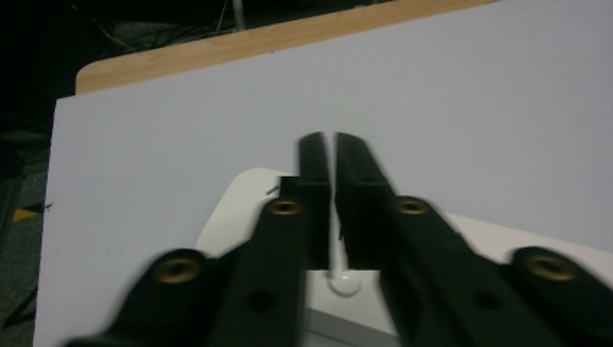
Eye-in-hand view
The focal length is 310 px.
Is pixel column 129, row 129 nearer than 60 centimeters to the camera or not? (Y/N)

Y

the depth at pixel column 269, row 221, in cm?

7 centimeters

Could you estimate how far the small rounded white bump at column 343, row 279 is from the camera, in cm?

14 centimeters

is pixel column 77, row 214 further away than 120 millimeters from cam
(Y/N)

Y

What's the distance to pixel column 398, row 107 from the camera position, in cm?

27 centimeters

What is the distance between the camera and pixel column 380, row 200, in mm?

82 millimeters

